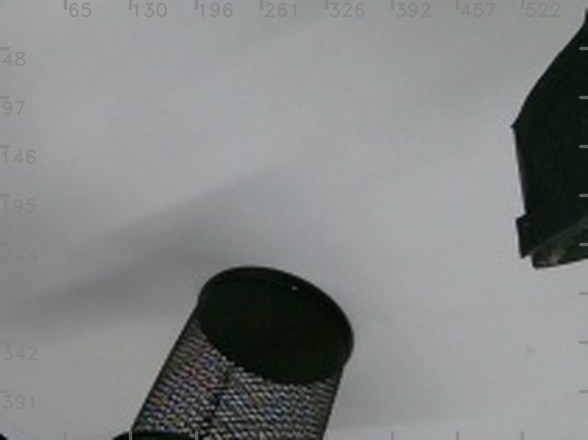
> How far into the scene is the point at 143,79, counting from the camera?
23.6 cm
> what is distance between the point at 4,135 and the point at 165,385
14.1 cm
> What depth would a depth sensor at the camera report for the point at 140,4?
21.5 cm
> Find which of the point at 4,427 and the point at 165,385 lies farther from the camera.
the point at 4,427
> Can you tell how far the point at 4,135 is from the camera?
28.0 cm
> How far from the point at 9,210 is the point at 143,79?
13.2 cm
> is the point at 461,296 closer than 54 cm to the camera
yes
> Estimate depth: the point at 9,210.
31.5 cm
